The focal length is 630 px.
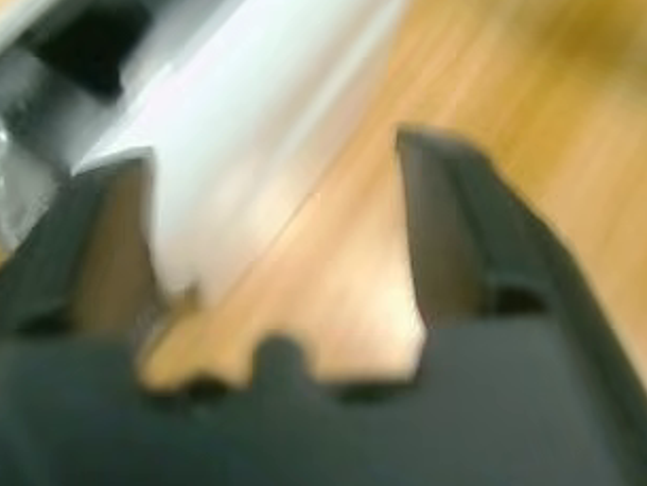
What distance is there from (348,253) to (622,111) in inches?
9.46

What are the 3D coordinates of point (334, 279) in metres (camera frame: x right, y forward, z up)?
(0.006, 0.406, -0.023)

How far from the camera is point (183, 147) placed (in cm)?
19.7

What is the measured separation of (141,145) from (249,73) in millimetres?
48

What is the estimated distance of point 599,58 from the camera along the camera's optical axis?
497mm

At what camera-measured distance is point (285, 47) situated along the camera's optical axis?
21.9cm

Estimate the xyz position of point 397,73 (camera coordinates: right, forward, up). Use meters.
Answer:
(0.055, 0.463, 0.125)

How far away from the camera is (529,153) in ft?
1.506

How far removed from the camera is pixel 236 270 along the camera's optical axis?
0.369 m

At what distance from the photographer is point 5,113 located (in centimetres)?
17.8

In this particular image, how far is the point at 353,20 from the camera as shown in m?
0.251

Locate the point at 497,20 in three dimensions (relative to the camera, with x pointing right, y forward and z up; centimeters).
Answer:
(13.5, 49.5, 17.4)

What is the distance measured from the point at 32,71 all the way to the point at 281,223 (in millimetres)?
223

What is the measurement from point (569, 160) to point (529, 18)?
0.407ft

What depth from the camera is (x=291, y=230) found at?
0.411 m

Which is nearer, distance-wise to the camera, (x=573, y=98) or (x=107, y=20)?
(x=107, y=20)

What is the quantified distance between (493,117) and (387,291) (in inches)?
6.19

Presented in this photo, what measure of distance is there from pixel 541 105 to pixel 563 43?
6.2 centimetres

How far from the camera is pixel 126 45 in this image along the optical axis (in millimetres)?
191
